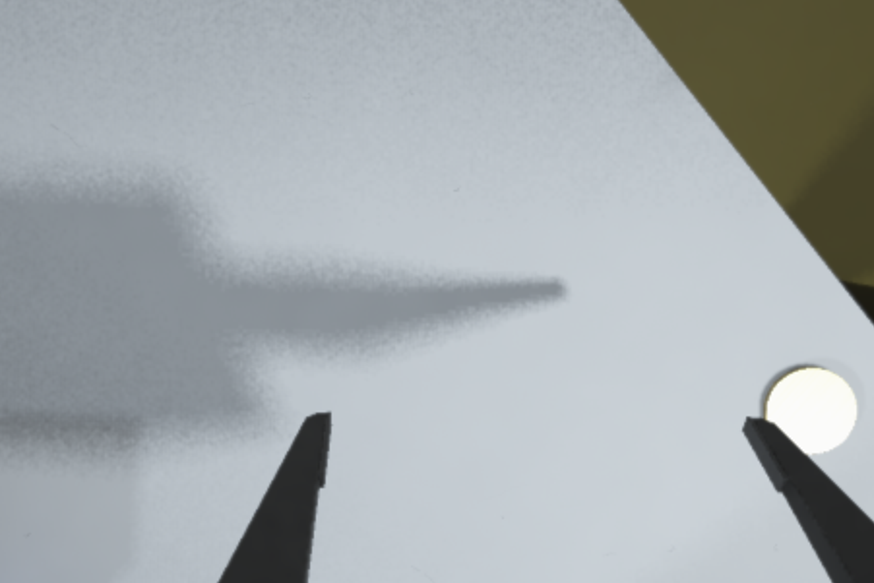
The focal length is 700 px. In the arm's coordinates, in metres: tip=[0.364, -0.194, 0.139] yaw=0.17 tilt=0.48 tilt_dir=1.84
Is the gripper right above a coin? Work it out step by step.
Coin: at (812, 407)
Spot straight below the gripper: (511, 366)
Gap right in the image ≈ 0.082 m
Gap up in the image ≈ -0.009 m
Image right, in the arm's axes = (cos(yaw), sin(yaw)) = (cos(0.17), sin(0.17)) = (0.986, 0.169)
Image up, in the arm's axes = (-sin(yaw), cos(yaw)) = (-0.169, 0.986)
Move = gap right × image right + gap up × image up = 0.082 × (0.986, 0.169) + (-0.009) × (-0.169, 0.986) = (0.082, 0.005) m
Goal = tip + move = (0.364, -0.194) + (0.082, 0.005) = (0.446, -0.189) m
Length of the move = √(0.082² + 0.005²) = 0.082 m
Lined up (within 0.02 m)? 0.082 ≥ 0.02, so no
